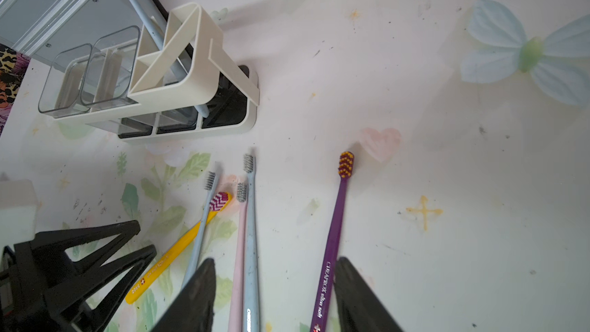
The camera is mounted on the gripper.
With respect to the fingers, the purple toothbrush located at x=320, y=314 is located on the right.
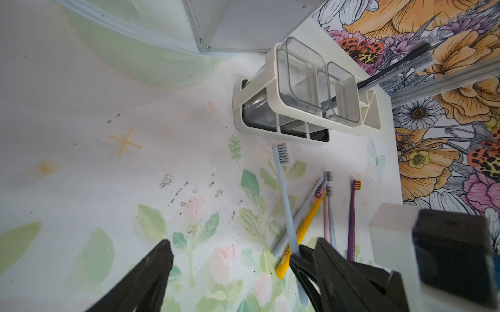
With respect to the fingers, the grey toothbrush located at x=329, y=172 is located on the right.
